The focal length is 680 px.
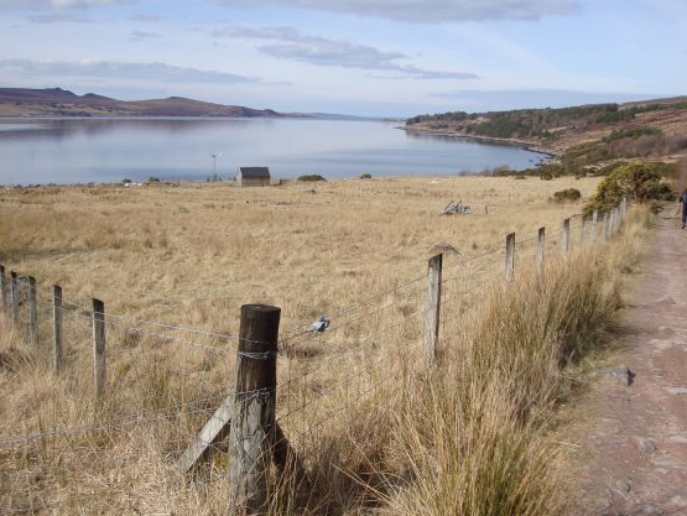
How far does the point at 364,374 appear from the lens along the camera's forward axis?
5103 millimetres

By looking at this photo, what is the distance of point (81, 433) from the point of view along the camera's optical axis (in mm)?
4392

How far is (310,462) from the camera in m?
3.88

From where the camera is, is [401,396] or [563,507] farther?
[401,396]

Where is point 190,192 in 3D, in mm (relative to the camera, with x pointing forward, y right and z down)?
(57067, -12987, -5547)

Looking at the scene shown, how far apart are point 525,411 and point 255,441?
2.64m

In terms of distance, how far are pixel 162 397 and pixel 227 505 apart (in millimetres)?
2036

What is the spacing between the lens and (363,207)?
42.4 meters

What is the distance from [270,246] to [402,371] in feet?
61.2

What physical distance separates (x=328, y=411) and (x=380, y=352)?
2.59 meters

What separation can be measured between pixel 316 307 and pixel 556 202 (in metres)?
33.2

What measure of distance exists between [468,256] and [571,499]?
16.4 m

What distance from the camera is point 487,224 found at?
30.7 m

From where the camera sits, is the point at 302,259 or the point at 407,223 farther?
the point at 407,223

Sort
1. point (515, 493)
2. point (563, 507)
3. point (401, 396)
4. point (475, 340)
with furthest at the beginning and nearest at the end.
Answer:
point (475, 340)
point (401, 396)
point (563, 507)
point (515, 493)

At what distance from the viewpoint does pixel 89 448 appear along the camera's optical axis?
13.9 feet

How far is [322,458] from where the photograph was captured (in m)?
3.91

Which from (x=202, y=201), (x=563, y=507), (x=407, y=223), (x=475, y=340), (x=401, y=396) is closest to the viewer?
(x=563, y=507)

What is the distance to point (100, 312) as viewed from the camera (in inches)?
239

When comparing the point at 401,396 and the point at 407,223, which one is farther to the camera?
the point at 407,223

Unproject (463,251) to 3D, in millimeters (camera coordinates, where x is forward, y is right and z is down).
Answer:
(21741, 3821, -198)

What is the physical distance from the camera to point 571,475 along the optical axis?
4.35m

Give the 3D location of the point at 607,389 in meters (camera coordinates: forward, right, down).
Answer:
(6.15, 2.35, 1.17)
